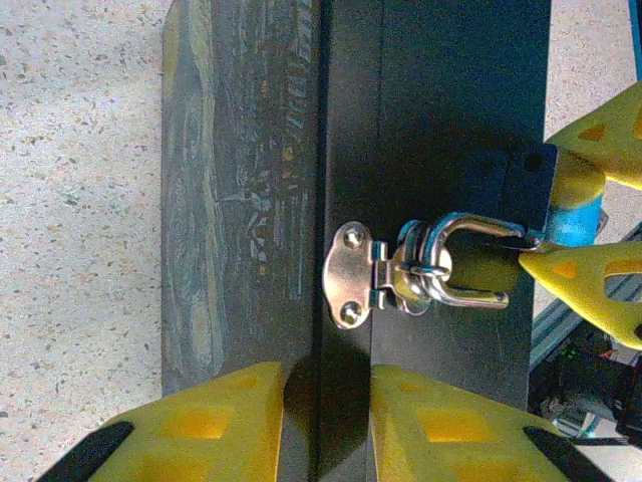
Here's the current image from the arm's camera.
Prompt: what is distance between point 42,87 and point 133,329
I need it in cm. Just the number.
Response: 13.8

Prompt: Judge whether point 102,338 lies more than 10 centimetres away from the camera. Answer yes or no.
Response: Yes

Prompt: what depth is point 580,413 at
I need it in cm. Just the number.
Response: 44.8

Prompt: What depth does the camera see point 133,329 at in cm? Just the number.
Response: 22.8

Prompt: What's the as-the-crow-flies distance from point 580,413 to point 75,50 in cm? Just the number.
Response: 57.9

Prompt: Does the gap between the lens and point 405,90 exceed 4.9 centimetres? Answer yes or no.
Response: Yes

Prompt: quick q: point 75,50 under 8.6 centimetres from the cam? Answer yes or no.
Response: No

Prompt: I need the actual distance from point 102,338 to point 536,116, not the on-screen one. I need it in cm. Just the number.
Response: 23.6

